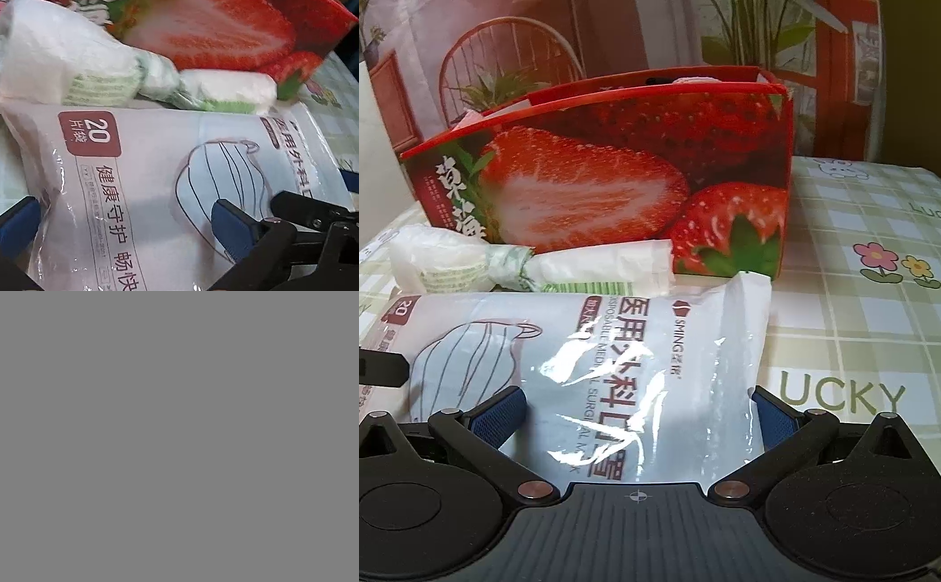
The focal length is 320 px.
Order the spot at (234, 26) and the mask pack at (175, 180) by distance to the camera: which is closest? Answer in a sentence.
In the comparison between the spot at (234, 26) and the mask pack at (175, 180), the closer to the camera is the mask pack at (175, 180).
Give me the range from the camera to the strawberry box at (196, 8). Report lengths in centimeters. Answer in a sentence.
The strawberry box at (196, 8) lies at roughly 21.2 centimeters from the camera.
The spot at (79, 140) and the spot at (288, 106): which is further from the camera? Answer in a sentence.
When the spot at (79, 140) and the spot at (288, 106) are compared by camera distance, the farther is the spot at (288, 106).
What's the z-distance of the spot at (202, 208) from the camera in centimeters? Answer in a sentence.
The spot at (202, 208) appears at a camera distance of 17.0 centimeters.
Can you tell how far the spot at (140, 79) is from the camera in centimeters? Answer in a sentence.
Along the camera's viewing axis, the spot at (140, 79) is 21.1 centimeters out.
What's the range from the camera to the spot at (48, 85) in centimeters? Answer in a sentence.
The spot at (48, 85) has a depth from the camera of 16.4 centimeters.
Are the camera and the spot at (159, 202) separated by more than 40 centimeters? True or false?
false
